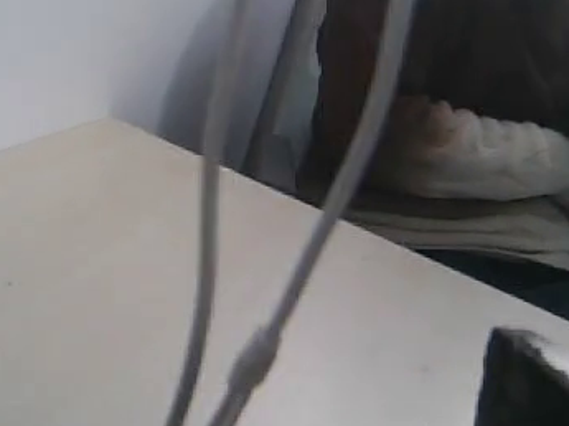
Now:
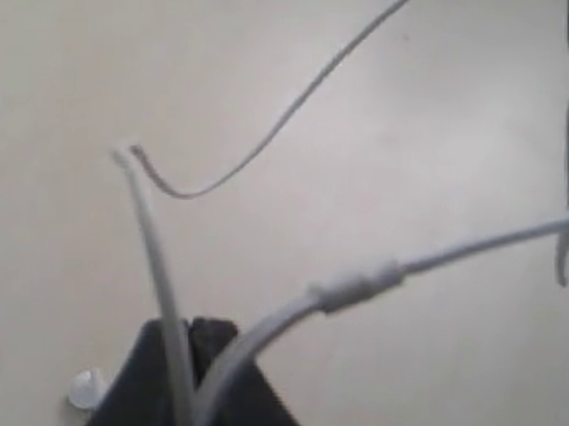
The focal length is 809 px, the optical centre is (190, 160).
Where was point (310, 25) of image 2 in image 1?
[328, 339]
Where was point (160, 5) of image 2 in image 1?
[180, 296]
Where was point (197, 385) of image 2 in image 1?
on the gripper
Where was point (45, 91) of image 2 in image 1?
[52, 365]
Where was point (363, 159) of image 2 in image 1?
out of view
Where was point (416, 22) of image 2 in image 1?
[434, 354]
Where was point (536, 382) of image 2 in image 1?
out of view
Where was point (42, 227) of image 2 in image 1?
out of view
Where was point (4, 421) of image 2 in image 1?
out of view
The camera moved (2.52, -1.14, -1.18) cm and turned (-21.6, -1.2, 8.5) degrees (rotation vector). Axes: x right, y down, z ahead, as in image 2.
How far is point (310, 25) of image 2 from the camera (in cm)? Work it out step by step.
Same point in image 1: (328, 339)
Lens distortion: small
Without the rotation = (328, 339) rotated by (21.6, 1.2, -8.5) degrees = (347, 8)
Parallax in x = 347 - 310 = 37 px
Pixels from centre = 347 - 190 = 157 px
Depth = (focal length * move right - pixels from centre * move ahead) / parallax = (809 * 2.52 - 157 * (-1.18)) / 37 = (2038.68 - (-185.26)) / 37 = 2223.94 / 37 = 60.1 cm
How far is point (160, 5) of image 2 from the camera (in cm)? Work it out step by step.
Same point in image 1: (180, 296)
Lens distortion: small
Without the rotation = (180, 296) rotated by (21.6, 1.2, -8.5) degrees = (194, -13)
Parallax in x = 194 - 160 = 34 px
Pixels from centre = 194 - 190 = 4 px
Depth = (focal length * move right - pixels from centre * move ahead) / parallax = (809 * 2.52 - 4 * (-1.18)) / 34 = (2038.68 - (-4.72)) / 34 = 2043.4 / 34 = 60.1 cm
